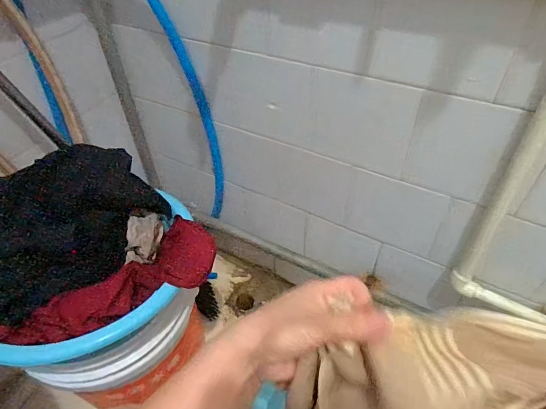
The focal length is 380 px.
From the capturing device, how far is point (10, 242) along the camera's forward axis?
19.33 inches

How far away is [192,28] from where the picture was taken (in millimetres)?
587

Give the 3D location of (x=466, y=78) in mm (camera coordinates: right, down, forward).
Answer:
(218, -143, 451)

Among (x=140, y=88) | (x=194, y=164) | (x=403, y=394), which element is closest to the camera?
(x=403, y=394)

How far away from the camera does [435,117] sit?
0.501 meters

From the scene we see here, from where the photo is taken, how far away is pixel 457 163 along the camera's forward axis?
528mm

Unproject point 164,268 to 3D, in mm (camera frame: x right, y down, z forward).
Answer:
(-170, 101, 591)

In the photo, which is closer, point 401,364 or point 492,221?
point 401,364

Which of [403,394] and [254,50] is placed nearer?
[403,394]

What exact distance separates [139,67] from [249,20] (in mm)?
322

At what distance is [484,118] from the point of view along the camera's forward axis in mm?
467

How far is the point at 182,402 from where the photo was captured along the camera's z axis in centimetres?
28.1

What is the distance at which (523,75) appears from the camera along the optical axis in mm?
416

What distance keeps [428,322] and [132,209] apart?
0.464m

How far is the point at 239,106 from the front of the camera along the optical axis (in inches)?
26.16

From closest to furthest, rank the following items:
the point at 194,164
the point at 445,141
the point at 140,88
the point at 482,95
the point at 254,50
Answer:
the point at 482,95 < the point at 445,141 < the point at 254,50 < the point at 140,88 < the point at 194,164

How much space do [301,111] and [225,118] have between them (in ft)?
0.481

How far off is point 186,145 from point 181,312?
1.343 ft

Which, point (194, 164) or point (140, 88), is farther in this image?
point (194, 164)

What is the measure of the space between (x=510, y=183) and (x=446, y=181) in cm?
8.7

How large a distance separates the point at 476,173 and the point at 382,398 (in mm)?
354

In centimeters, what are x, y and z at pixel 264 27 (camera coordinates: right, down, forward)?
(-1.3, -25.0, 54.4)

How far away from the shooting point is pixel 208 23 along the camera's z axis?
1.871 ft
